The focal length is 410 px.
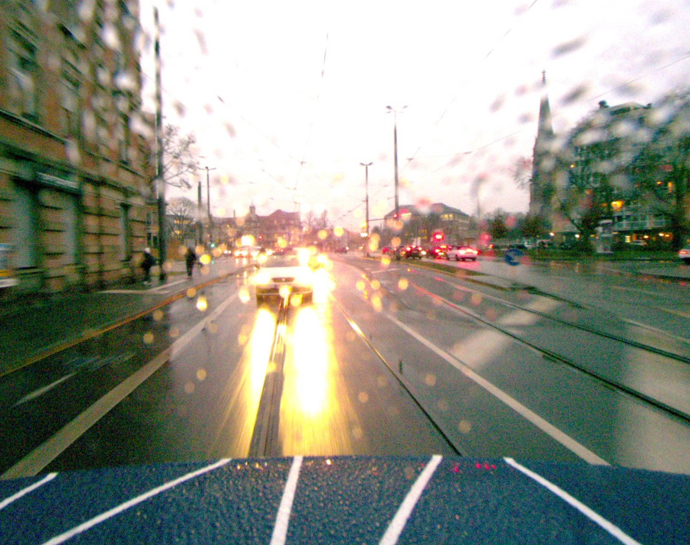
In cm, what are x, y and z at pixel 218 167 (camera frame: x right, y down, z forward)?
(-1948, -1595, 5999)

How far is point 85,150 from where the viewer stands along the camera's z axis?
41.7ft

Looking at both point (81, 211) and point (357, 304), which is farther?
point (81, 211)

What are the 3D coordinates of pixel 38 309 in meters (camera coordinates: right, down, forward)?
(-8.25, 1.01, 10.21)

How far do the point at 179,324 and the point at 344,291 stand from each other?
669cm

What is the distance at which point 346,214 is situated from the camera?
54.0 metres

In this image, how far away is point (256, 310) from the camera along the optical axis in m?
11.4

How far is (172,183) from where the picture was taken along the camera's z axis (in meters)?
25.9

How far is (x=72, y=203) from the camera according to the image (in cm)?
1191

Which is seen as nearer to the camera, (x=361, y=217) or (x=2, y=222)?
(x=2, y=222)

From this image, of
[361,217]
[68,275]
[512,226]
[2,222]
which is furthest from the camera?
[361,217]

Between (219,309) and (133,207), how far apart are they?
8.51 meters

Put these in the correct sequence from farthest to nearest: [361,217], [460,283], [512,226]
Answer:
[361,217] > [512,226] > [460,283]

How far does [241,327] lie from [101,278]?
26.9ft

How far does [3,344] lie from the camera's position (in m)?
6.73

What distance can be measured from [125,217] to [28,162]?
6.82 metres

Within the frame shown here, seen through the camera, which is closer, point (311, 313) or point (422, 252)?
point (311, 313)

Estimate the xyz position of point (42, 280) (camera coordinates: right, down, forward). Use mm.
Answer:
(-8473, 228, 10572)

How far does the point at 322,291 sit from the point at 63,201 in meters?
9.17

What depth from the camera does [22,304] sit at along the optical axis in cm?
985

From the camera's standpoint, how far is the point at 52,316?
9.33 m

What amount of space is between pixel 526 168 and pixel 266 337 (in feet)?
247

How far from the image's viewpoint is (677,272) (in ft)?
76.3
